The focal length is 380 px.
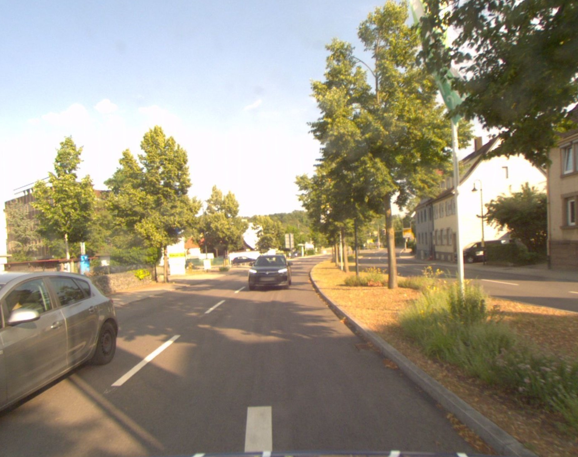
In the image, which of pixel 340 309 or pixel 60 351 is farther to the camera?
pixel 340 309

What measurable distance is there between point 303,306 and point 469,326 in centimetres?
696

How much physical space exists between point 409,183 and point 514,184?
92.6 feet

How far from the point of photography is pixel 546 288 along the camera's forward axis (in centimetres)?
1590

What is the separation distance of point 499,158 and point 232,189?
1436 inches

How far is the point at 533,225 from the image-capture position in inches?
1102

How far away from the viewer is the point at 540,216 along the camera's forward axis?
28576 millimetres

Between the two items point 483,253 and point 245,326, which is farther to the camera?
point 483,253

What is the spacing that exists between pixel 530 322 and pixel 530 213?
23.3 meters

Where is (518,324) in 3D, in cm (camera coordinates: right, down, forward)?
(452, 193, 771)

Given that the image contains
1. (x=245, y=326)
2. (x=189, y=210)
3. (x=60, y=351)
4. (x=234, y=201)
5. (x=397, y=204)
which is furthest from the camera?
(x=234, y=201)

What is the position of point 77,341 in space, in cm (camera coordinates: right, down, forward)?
(-272, 144, 460)

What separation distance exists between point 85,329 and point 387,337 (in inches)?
203

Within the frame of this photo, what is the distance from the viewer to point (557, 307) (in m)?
10.7

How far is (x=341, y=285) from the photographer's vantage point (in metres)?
18.4

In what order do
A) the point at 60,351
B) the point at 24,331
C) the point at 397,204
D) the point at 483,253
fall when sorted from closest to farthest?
the point at 24,331 < the point at 60,351 < the point at 397,204 < the point at 483,253

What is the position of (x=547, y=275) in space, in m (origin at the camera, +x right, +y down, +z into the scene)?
(13.90, 2.60, 21.35)

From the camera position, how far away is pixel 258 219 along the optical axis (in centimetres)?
6014

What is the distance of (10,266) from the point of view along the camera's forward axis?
172 feet

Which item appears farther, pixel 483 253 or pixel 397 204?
pixel 483 253

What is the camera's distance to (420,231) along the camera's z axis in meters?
54.8

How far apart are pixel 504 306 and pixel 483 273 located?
16331mm

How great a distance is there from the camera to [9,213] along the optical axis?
6324 cm
